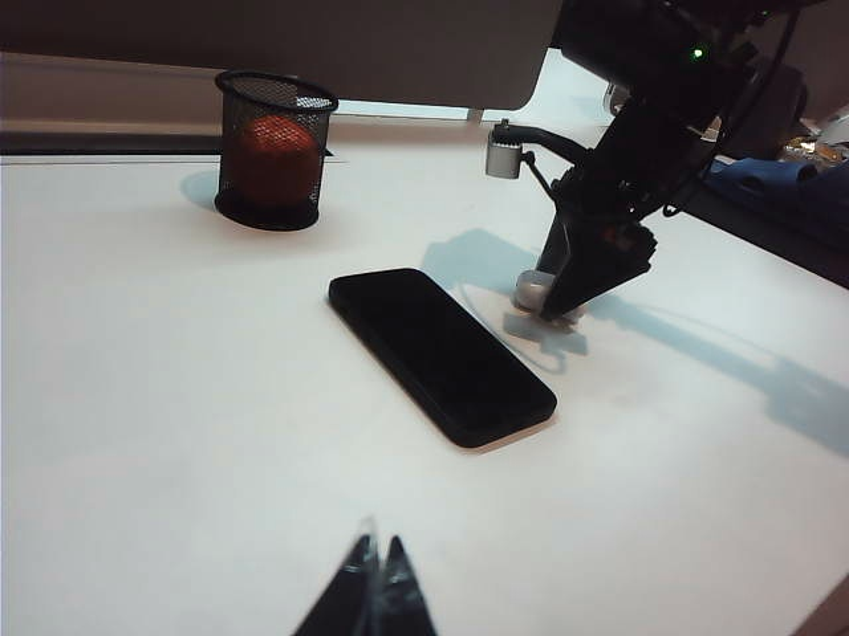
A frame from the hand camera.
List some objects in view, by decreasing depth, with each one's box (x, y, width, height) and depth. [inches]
1. red ball: [229, 115, 92, 92], 17.8 in
2. black mesh pen holder: [215, 70, 123, 161], 17.5 in
3. black smartphone: [329, 269, 227, 179], 13.8 in

